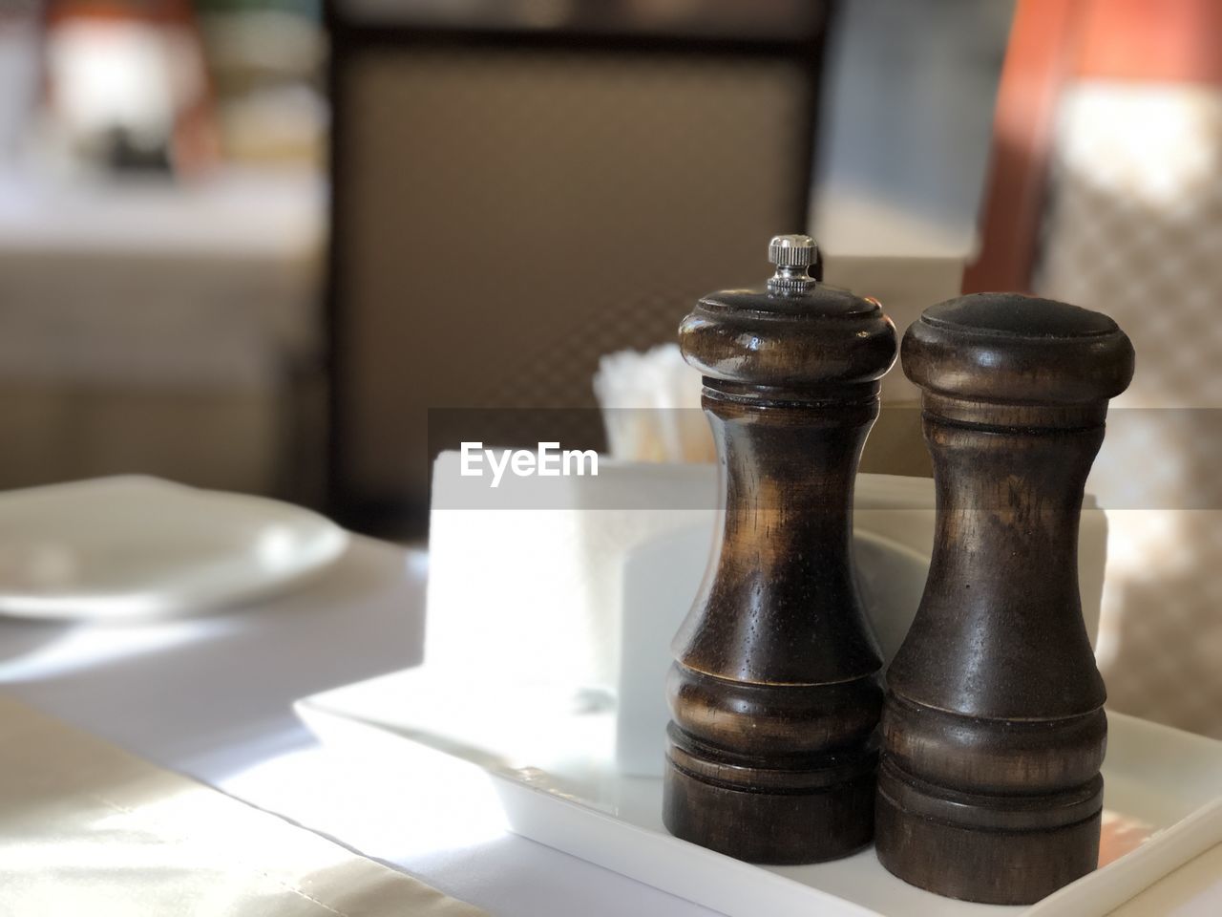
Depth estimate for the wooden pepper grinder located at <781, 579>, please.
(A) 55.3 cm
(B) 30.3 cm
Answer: A
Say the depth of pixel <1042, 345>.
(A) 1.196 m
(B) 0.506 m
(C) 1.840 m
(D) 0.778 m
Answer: B
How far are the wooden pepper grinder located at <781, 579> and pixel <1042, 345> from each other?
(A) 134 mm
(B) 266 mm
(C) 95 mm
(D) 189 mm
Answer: C
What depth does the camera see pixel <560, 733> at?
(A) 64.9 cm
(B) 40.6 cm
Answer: A
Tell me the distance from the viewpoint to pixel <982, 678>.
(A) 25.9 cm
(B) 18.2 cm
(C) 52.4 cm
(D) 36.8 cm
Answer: C
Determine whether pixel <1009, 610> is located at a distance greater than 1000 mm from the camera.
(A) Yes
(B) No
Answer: B
